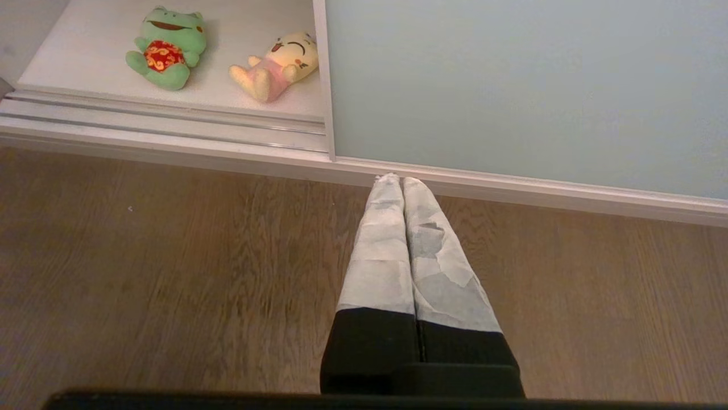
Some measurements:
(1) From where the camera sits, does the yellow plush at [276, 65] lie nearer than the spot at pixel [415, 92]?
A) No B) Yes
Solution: A) No
